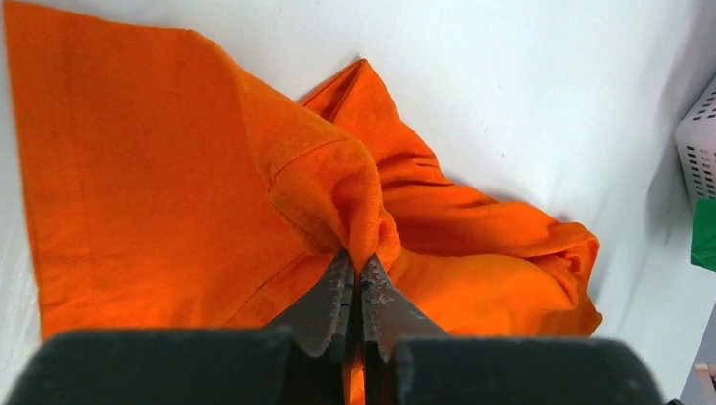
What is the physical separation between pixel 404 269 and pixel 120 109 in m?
0.18

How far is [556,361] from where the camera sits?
32mm

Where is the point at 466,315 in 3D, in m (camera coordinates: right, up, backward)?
(0.078, -0.082, -0.304)

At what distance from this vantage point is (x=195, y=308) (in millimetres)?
225

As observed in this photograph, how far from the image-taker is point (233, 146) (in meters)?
0.21

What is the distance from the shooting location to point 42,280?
0.19m

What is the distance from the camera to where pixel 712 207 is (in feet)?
1.36

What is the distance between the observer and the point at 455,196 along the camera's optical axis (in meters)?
0.29

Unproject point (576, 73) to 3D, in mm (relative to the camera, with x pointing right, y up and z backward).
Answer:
(187, 111, -356)

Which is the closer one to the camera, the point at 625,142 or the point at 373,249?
the point at 373,249

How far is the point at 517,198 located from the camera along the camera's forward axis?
35.0cm

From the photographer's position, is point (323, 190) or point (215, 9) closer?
point (323, 190)

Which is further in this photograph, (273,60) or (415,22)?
(415,22)

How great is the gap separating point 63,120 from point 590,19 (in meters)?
0.39

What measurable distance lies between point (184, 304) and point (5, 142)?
0.11 meters

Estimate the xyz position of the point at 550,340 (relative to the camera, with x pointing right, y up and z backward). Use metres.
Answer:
(0.015, -0.011, -0.034)

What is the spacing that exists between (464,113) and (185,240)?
0.674 ft

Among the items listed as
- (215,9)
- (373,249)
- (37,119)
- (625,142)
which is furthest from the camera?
(625,142)

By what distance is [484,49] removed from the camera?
29.9cm

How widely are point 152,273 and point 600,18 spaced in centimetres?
39.9

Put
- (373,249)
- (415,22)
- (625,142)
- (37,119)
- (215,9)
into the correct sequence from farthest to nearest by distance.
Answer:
(625,142) > (415,22) > (215,9) > (37,119) > (373,249)

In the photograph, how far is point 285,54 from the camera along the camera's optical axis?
22.9 cm

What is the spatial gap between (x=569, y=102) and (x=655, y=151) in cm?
17.1
